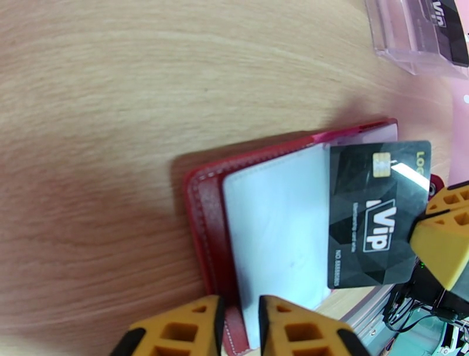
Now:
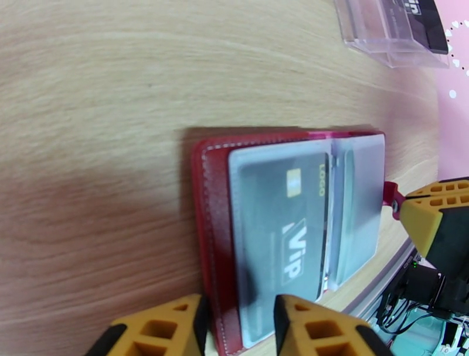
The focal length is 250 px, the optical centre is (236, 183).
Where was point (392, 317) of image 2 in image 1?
[397, 315]
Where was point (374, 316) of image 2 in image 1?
[380, 313]
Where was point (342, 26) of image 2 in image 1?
[373, 35]
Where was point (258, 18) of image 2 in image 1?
[303, 26]
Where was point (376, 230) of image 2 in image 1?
hidden
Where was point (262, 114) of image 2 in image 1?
[304, 120]
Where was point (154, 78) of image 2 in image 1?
[211, 81]
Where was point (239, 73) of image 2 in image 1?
[286, 80]
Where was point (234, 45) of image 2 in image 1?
[282, 52]
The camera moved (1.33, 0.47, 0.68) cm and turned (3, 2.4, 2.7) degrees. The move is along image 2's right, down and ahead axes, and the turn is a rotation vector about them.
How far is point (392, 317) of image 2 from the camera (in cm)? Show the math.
Match in image 1: (397, 315)
Lens distortion: too large to triangulate
Depth by eye ≈ 32.9 cm
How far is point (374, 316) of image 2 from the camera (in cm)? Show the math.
Match in image 1: (380, 313)
Lens distortion: too large to triangulate
Depth by eye ≈ 26.3 cm
